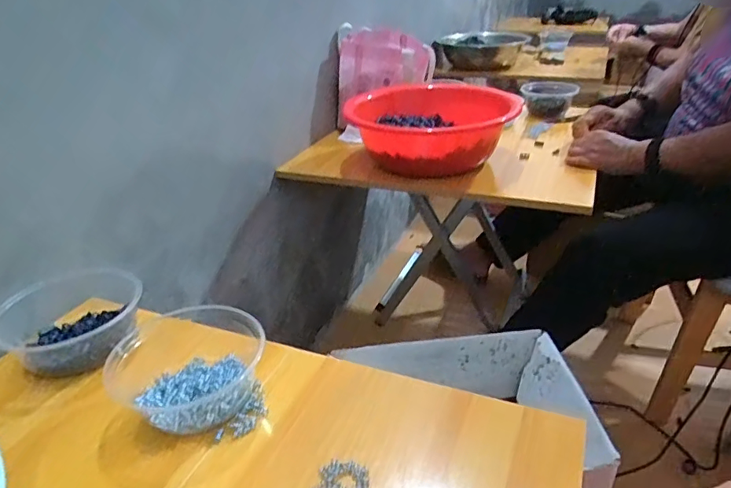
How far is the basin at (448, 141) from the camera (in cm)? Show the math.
Edges: (343, 115), (524, 105)
Actual size ≈ 35.9 cm
Size in pixels = √((524 − 343)² + (115 − 105)²) = 181 px
Focal length ≈ 500 px
Depth = focal length × actual size ÷ size in pixels = 500 × 35.9 ÷ 181 = 99.2 cm
